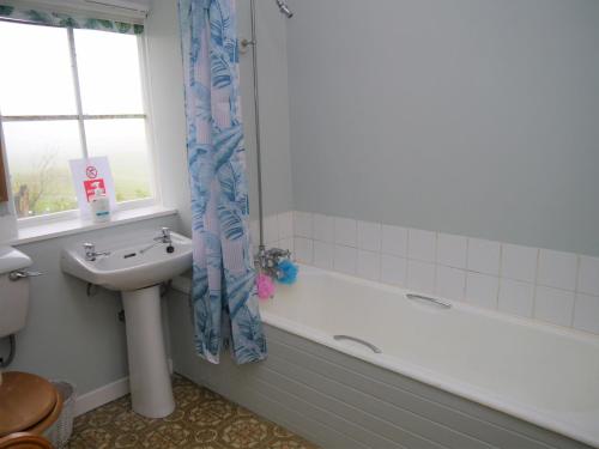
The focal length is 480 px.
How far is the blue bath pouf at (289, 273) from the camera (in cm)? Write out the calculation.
Edge pixels: (287, 258), (287, 284)
True size: about 14.5 cm
Size in the image = 284 - 258 = 26 px
Distance from the camera = focal length * true size / size in the image = 480 * 14.5 / 26 = 267.7 cm
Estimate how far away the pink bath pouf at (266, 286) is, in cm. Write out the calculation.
Edge pixels: (263, 272), (267, 299)
True size: about 15.0 cm
Size in the image = sqrt((267 - 263)^2 + (299 - 272)^2) = 27 px
Distance from the camera = focal length * true size / size in the image = 480 * 15.0 / 27 = 266.7 cm
